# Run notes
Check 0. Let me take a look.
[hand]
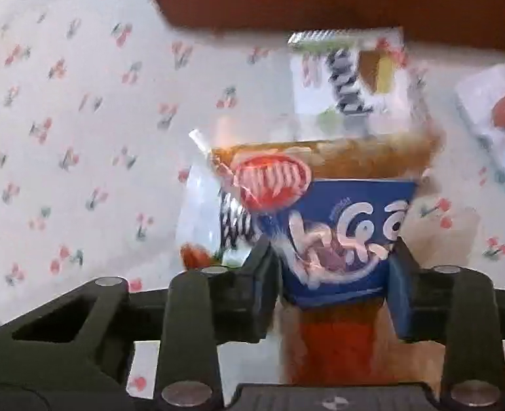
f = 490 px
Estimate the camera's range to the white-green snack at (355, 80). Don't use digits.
Two hundred twenty-two millimetres.
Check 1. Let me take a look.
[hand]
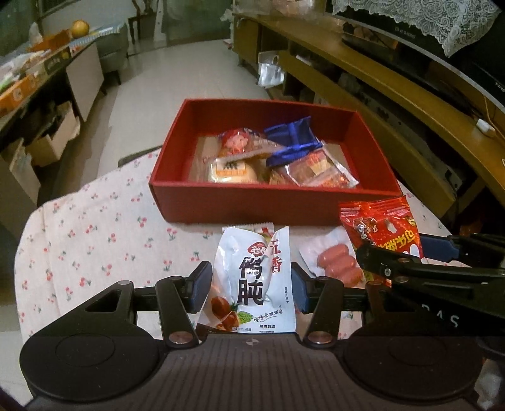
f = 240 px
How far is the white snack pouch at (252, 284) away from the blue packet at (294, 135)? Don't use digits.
Two hundred forty-seven millimetres.
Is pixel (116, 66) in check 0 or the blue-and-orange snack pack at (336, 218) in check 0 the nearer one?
The blue-and-orange snack pack at (336, 218) in check 0.
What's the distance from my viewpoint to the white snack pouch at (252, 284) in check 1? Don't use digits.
One hundred forty-one millimetres.
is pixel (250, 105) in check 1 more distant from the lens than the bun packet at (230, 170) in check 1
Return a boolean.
True
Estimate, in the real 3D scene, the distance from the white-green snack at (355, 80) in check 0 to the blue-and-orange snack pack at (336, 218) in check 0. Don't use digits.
One hundred thirteen millimetres.
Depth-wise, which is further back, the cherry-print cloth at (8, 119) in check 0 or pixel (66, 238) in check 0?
The cherry-print cloth at (8, 119) in check 0.
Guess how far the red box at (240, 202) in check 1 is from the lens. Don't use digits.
Two hundred forty-seven millimetres.
